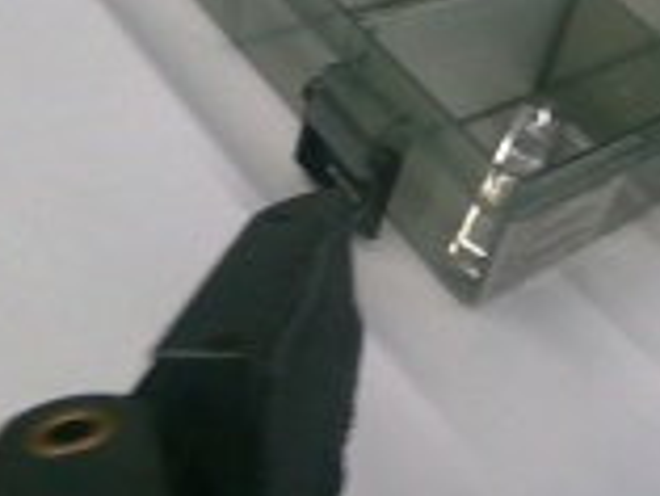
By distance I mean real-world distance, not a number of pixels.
distance between the point at (439, 388) and the point at (393, 224) - 1.6 in
camera-to-point at (477, 39) distance - 8.1 in
the point at (393, 224) z-depth - 8.0 in
depth of the point at (140, 52) - 9.2 in
est. distance the point at (477, 39) to the point at (23, 477) - 6.4 in
Distance (the point at (422, 140), the point at (578, 132)) - 2.8 in
distance from camera to the point at (23, 477) - 2.6 in
